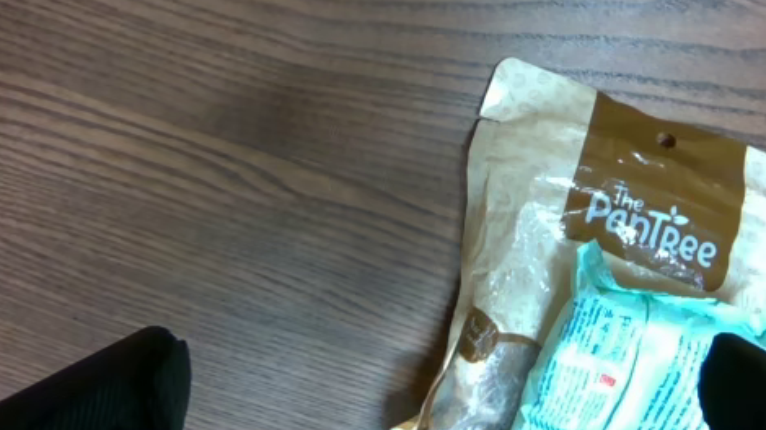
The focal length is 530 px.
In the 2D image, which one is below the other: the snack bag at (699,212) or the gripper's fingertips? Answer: The gripper's fingertips.
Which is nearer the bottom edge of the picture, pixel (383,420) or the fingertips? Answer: Pixel (383,420).
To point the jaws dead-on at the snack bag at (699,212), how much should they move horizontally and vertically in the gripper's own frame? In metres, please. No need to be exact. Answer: 0.11 m to the right, then 0.03 m down.
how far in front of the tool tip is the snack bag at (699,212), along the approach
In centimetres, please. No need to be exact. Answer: About 11 cm.
